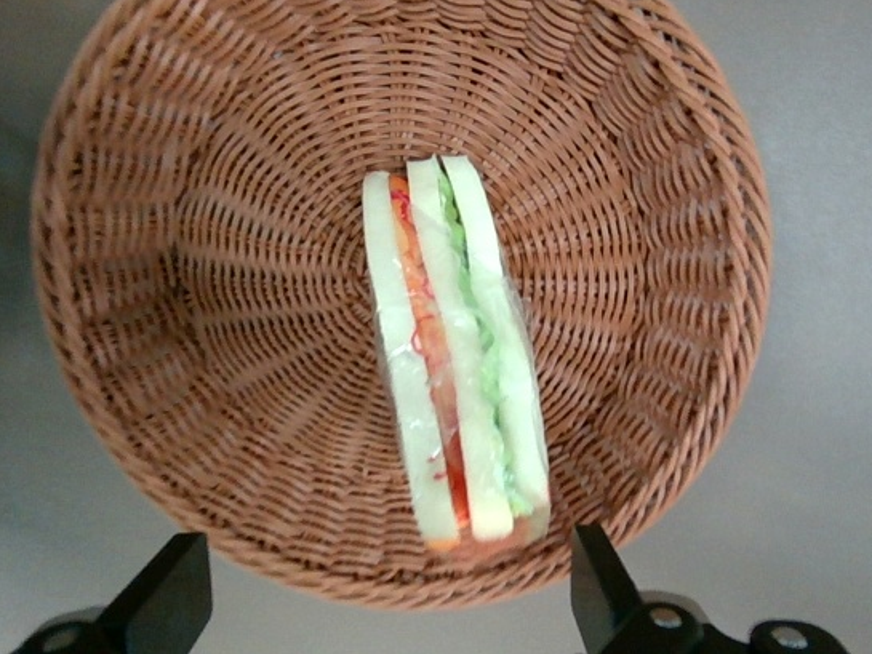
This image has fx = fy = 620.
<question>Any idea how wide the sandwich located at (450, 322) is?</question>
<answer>It's about 0.048 m across.</answer>
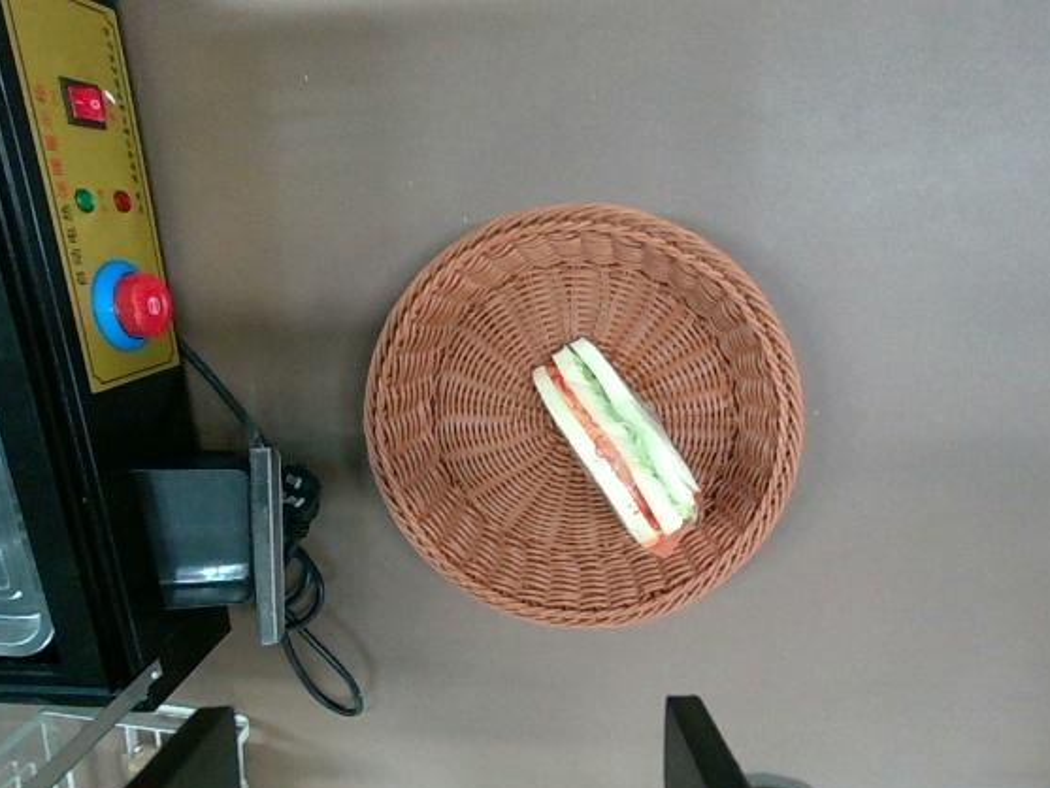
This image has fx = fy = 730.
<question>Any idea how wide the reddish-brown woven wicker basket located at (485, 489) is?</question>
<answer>It's about 0.288 m across.</answer>
